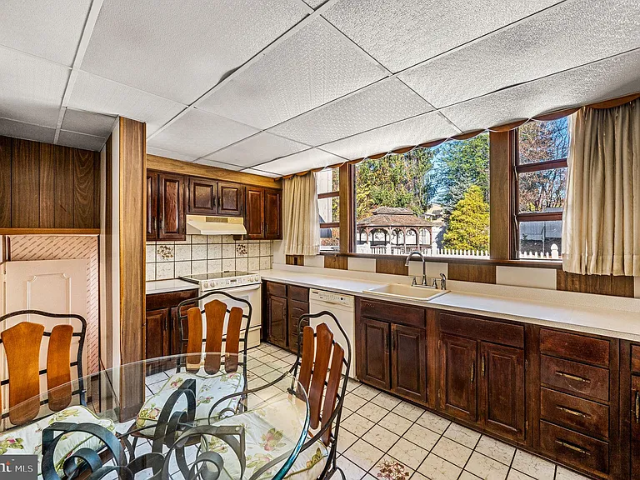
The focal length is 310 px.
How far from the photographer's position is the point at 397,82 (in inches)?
73.1

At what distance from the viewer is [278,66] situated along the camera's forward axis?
66.2 inches

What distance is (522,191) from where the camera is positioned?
2.70 m

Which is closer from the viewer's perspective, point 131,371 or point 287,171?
point 131,371

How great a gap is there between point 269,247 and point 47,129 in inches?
118

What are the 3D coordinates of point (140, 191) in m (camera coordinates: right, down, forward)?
(-1.44, -0.39, 2.49)

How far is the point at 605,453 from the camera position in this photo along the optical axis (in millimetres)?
1816

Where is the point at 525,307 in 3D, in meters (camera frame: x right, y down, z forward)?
(1.52, 0.50, 2.30)

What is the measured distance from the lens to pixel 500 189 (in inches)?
109

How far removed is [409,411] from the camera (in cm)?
259

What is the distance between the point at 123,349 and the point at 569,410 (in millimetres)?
3117

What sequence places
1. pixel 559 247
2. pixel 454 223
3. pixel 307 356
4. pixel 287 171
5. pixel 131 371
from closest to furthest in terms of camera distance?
pixel 307 356 < pixel 131 371 < pixel 559 247 < pixel 454 223 < pixel 287 171

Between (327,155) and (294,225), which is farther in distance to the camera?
(294,225)

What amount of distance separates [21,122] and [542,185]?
13.9 feet

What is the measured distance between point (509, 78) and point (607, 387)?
1893 mm

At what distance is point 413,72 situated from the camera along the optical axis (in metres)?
1.75

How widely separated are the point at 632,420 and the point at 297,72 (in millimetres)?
2707

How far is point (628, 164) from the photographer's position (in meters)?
2.12

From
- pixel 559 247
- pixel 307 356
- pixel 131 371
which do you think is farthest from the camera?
pixel 559 247

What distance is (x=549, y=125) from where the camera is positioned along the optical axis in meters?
2.55

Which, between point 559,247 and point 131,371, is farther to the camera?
point 559,247

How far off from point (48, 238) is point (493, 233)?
417 cm

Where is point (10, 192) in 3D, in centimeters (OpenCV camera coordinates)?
(-284, -43, 284)
